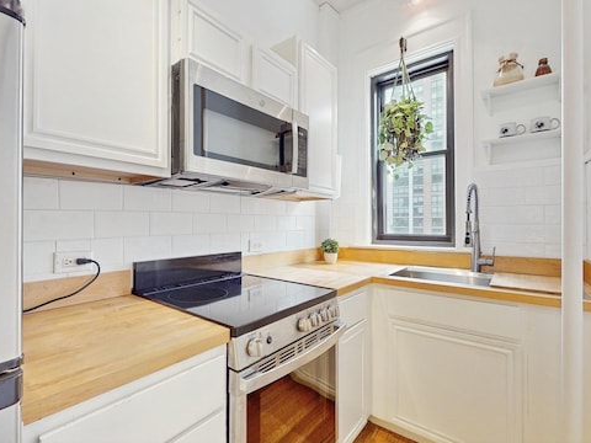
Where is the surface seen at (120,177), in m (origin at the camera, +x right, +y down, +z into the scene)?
(-0.70, -0.17, 1.21)

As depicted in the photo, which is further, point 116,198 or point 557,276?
point 557,276

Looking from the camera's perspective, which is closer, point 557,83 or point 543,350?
point 543,350

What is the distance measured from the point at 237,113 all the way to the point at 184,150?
31 cm

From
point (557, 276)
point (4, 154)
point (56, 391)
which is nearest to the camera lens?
point (4, 154)

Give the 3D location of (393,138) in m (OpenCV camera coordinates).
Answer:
(0.64, -0.55, 2.09)

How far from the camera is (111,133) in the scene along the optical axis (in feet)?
3.22

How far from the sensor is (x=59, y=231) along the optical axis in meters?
1.10

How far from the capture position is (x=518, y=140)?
193cm

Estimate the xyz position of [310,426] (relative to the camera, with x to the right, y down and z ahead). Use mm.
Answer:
(60, 845, 1293)

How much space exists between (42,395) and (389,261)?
6.89 ft

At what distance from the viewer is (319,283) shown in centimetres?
159

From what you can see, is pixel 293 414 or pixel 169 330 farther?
pixel 293 414

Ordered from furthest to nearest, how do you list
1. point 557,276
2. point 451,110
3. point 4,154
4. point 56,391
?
point 451,110, point 557,276, point 56,391, point 4,154

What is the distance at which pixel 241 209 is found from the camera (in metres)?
1.85

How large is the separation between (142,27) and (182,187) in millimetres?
637

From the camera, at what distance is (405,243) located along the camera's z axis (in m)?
2.40

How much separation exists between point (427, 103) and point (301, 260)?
1.50 metres

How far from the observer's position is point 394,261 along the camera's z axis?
2.30 metres

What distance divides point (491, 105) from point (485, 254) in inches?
36.6

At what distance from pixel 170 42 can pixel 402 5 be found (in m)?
1.99

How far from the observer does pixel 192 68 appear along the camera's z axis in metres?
1.12

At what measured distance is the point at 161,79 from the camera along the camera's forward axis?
43.9 inches
